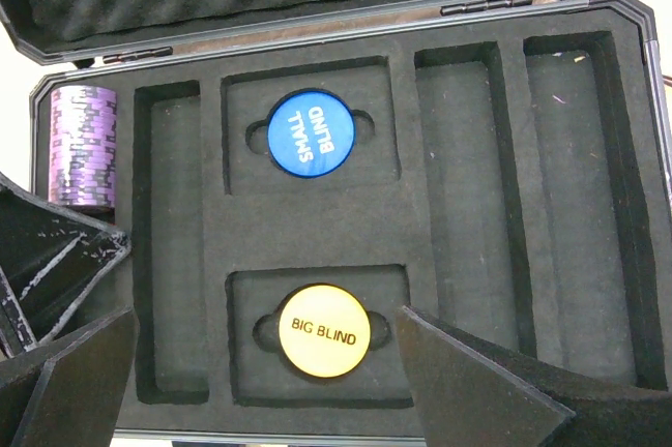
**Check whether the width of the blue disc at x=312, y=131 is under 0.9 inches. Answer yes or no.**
No

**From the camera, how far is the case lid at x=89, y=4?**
About 0.260 meters from the camera.

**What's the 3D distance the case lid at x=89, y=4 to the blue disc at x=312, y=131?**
Somewhere around 0.149 meters.

